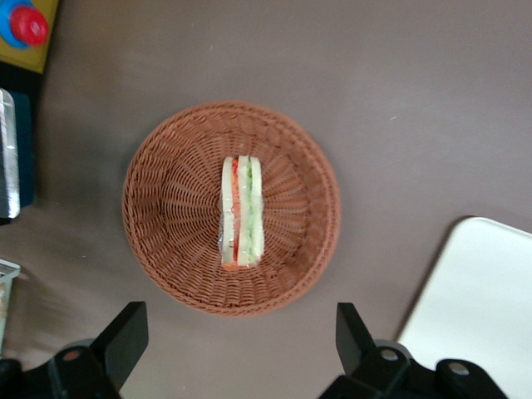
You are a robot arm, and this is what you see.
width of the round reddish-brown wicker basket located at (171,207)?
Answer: 0.295 m
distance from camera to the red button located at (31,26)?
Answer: 0.390 m
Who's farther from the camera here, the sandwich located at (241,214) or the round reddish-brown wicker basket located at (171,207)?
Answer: The round reddish-brown wicker basket
